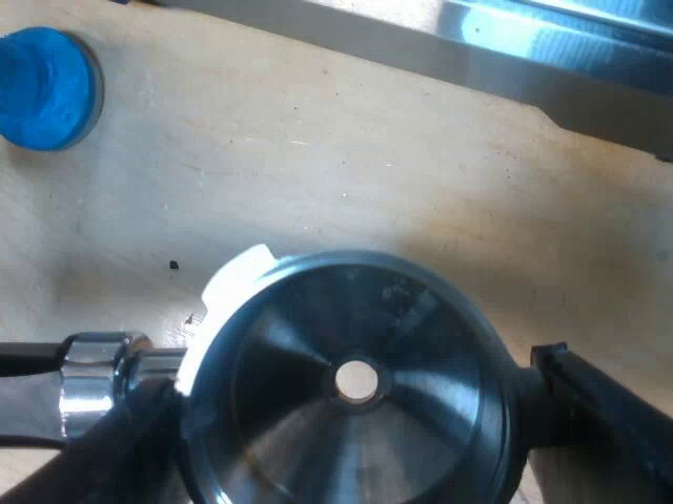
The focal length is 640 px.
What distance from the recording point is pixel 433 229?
24.6 centimetres

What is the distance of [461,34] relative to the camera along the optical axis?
188 millimetres

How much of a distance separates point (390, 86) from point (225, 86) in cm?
6.7

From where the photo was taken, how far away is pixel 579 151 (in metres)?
0.234

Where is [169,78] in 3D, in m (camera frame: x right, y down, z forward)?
(-0.072, -0.077, 0.266)

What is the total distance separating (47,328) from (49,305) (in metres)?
0.010

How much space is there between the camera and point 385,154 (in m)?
0.249

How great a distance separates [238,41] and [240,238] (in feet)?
0.260

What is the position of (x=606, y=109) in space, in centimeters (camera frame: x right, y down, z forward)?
(8.0, -4.7, 19.9)

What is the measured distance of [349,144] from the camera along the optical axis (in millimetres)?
252

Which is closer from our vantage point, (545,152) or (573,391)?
(573,391)

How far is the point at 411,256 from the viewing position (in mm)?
248

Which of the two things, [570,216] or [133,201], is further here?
[133,201]

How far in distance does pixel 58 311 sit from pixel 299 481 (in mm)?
193

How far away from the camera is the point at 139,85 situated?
269mm

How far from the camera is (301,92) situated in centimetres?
25.5

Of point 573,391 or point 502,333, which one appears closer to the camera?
point 573,391
